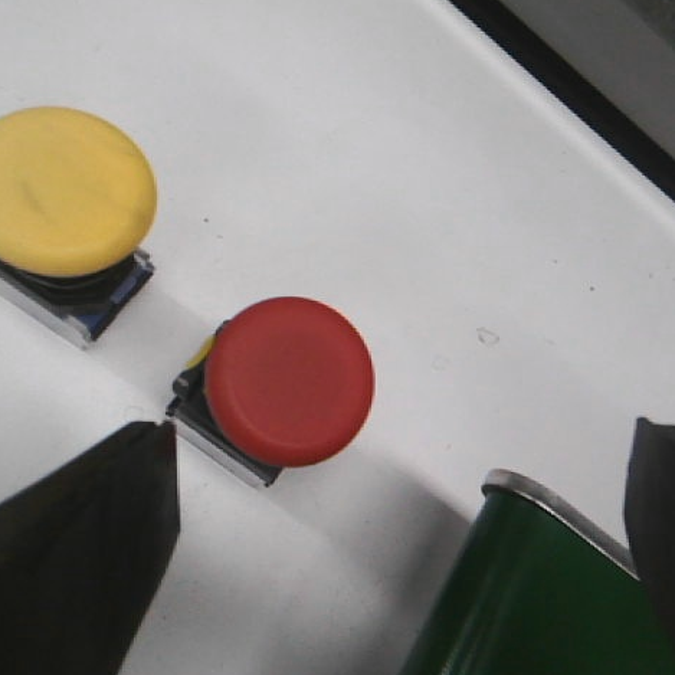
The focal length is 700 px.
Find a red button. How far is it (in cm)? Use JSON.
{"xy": [290, 380], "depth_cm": 16.0}
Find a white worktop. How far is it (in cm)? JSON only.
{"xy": [379, 166], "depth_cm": 27.3}
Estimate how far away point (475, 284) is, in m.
0.276
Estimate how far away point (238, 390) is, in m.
0.154
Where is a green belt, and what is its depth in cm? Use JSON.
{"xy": [536, 599], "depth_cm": 17.4}
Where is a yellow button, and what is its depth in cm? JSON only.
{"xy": [56, 189], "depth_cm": 15.1}
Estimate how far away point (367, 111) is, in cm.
27.8
